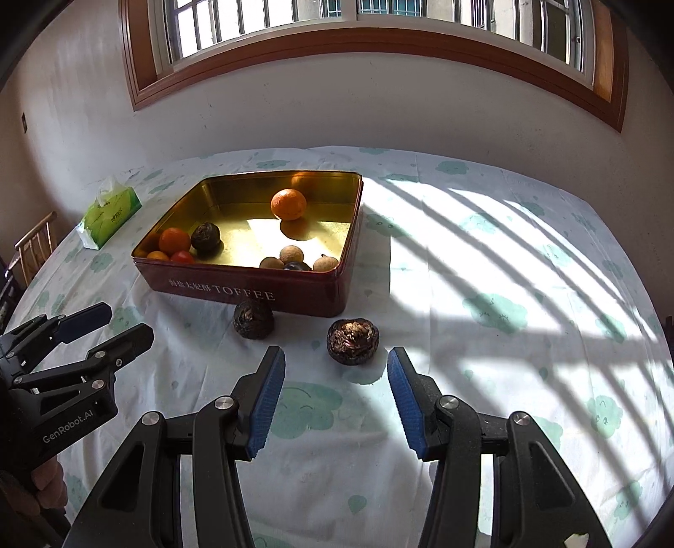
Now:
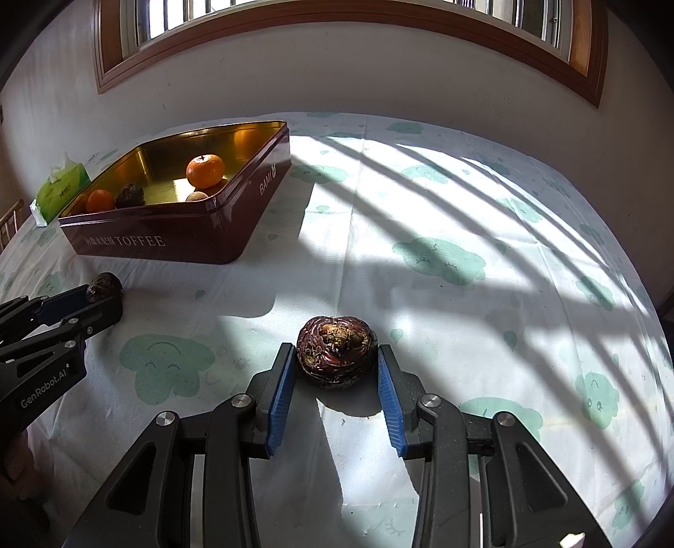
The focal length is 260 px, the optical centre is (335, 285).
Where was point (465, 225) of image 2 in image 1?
[512, 278]
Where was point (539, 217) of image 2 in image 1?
[569, 259]
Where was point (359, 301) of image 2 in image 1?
[443, 350]
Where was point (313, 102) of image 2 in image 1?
[359, 132]
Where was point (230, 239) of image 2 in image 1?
[340, 299]
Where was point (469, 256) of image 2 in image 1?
[516, 308]
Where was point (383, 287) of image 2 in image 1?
[458, 338]
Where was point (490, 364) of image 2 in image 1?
[529, 392]
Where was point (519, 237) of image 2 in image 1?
[553, 285]
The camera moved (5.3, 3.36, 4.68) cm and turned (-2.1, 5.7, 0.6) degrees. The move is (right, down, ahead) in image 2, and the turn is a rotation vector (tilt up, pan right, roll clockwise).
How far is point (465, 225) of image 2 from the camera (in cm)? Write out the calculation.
Same point in image 1: (512, 278)
Lens distortion: too large to triangulate
Depth by eye ~ 20.2 cm
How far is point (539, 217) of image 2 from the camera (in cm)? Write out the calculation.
Same point in image 1: (569, 259)
Lens distortion: too large to triangulate
Depth by eye ~ 22.8 cm
